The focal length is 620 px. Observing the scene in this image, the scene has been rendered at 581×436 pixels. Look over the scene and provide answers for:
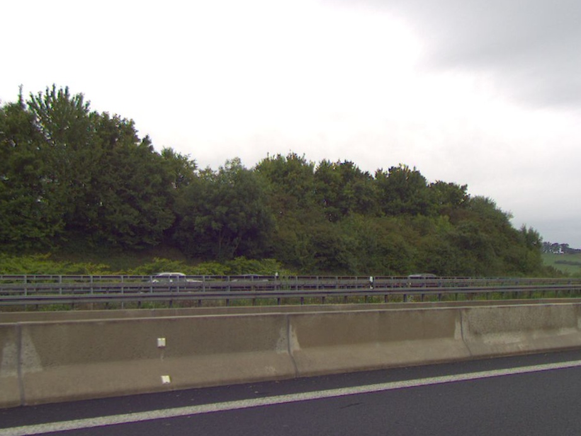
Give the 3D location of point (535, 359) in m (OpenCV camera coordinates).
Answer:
(3.75, 2.11, 9.95)

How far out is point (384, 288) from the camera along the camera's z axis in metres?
31.2

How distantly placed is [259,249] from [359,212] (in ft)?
41.6

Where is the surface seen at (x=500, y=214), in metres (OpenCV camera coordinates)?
(25.94, -0.28, 81.00)

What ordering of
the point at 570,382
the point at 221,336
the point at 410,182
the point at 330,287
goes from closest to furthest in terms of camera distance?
the point at 221,336
the point at 570,382
the point at 330,287
the point at 410,182

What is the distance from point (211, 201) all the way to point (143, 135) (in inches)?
326

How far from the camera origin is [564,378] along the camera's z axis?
834cm

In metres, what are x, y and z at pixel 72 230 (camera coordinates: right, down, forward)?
(-16.74, 0.85, 46.21)

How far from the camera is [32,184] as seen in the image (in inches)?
1750

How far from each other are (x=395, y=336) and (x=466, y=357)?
125cm

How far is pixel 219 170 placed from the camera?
5054 centimetres

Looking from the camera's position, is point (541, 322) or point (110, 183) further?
point (110, 183)

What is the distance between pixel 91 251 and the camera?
45.9 meters

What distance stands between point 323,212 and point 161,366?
59.0 m

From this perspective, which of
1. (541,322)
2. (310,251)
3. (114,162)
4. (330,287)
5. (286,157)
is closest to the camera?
(541,322)

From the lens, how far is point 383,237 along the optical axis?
6173 cm

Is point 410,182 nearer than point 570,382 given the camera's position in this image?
No

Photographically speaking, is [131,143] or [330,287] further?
[131,143]

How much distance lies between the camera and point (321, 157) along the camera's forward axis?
224ft

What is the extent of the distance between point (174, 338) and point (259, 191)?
172 feet

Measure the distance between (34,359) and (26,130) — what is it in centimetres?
4294

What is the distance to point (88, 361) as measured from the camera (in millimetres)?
6543

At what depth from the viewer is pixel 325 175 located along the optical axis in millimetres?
67807
